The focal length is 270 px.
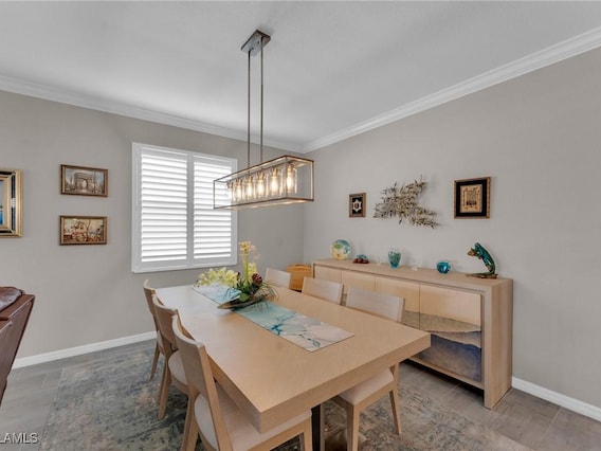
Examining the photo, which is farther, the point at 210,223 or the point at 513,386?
the point at 210,223

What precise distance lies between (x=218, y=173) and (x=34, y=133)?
6.16 ft

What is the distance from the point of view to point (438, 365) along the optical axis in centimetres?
245

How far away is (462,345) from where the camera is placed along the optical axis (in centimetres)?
226

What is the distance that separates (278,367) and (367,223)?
106 inches

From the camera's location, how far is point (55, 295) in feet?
9.35

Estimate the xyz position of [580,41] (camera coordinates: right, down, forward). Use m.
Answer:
(2.06, -1.35, 1.98)

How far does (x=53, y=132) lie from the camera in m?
2.84

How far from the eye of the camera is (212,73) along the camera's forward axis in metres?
2.49

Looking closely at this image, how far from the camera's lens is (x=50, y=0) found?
1696 mm

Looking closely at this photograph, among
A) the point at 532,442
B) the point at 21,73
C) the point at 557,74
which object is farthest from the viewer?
the point at 21,73

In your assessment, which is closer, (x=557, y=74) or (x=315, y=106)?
(x=557, y=74)

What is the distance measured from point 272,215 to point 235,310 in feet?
8.01

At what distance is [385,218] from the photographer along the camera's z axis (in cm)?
340

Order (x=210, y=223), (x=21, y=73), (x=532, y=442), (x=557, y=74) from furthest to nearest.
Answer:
1. (x=210, y=223)
2. (x=21, y=73)
3. (x=557, y=74)
4. (x=532, y=442)

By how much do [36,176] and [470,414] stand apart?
442cm

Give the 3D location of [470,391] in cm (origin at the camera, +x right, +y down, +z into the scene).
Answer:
(146, 142, 232)

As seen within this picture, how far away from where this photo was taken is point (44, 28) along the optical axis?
1937mm

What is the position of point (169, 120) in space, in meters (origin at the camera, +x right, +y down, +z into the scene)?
(-1.66, -1.34, 3.48)

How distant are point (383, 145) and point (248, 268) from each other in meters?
2.37

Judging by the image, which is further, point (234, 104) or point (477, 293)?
point (234, 104)

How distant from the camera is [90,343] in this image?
9.90 feet

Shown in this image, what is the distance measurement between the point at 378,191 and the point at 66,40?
3240 millimetres
